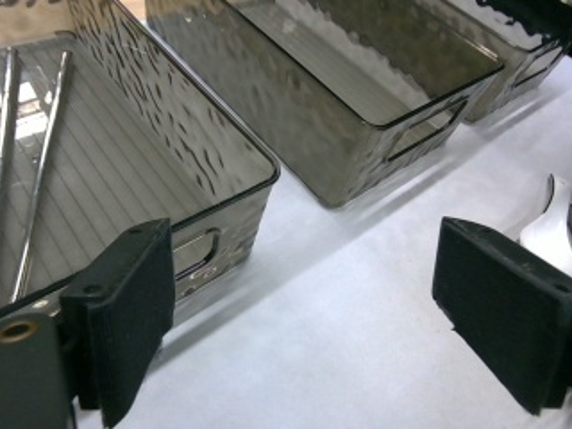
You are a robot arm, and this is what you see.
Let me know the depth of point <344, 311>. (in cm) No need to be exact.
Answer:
23cm
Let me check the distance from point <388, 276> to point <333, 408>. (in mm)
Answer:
89mm
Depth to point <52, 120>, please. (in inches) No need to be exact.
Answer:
10in
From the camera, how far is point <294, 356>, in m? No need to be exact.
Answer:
0.20m
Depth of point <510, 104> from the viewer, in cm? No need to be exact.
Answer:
40cm
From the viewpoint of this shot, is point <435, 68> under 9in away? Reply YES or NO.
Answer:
NO
